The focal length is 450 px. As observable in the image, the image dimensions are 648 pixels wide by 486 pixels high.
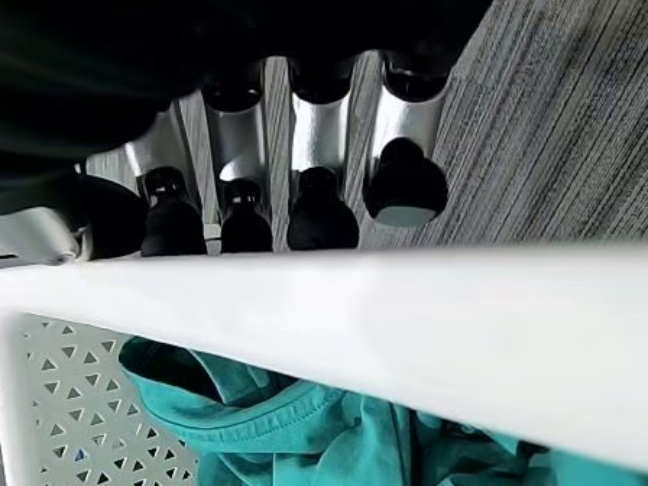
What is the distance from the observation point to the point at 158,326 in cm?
8.8

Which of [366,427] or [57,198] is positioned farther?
[366,427]

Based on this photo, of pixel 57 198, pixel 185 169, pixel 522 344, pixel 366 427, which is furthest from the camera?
pixel 366 427

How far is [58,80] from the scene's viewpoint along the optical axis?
0.05 meters

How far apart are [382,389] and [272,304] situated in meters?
0.02

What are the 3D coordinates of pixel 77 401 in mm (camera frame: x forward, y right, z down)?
(170, -100, 64)

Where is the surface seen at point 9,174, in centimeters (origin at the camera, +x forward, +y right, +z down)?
(5.9, -4.2, -0.9)

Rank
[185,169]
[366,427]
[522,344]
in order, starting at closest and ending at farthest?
1. [522,344]
2. [185,169]
3. [366,427]

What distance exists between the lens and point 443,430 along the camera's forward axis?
0.16 m

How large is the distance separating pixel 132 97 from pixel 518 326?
5.1cm

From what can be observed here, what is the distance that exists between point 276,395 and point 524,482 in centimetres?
8.6

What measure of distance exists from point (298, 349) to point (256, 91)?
0.08 m

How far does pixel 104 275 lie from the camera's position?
10.0 cm

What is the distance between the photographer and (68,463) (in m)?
0.17

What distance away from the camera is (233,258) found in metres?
0.07

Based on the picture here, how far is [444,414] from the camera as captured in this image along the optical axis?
0.05 m

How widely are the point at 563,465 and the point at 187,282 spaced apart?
0.12m

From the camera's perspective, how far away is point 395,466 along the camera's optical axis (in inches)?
5.59

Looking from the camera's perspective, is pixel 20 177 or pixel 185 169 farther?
pixel 185 169

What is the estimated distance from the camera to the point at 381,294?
0.172 ft

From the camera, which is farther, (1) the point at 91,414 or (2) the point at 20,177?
(1) the point at 91,414

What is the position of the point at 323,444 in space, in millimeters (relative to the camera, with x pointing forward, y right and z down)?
(162, 0, 74)
